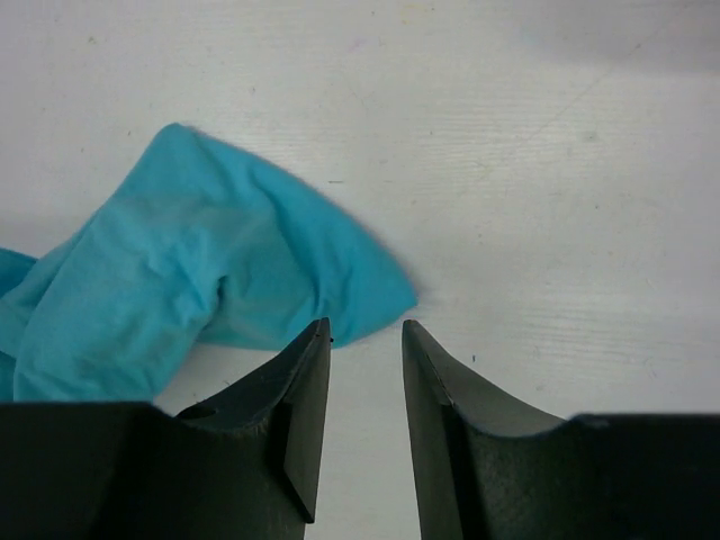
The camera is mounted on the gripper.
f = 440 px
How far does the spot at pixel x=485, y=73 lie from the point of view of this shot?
25.4 cm.
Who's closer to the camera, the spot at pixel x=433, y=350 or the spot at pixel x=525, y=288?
The spot at pixel x=433, y=350.
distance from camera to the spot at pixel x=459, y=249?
27.3 cm.
